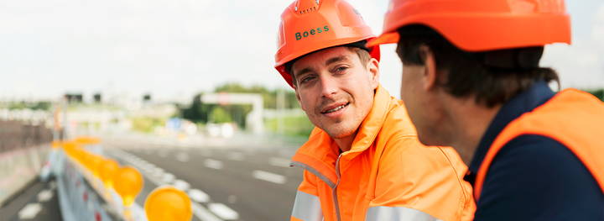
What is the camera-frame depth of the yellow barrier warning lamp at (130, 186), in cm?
365.6
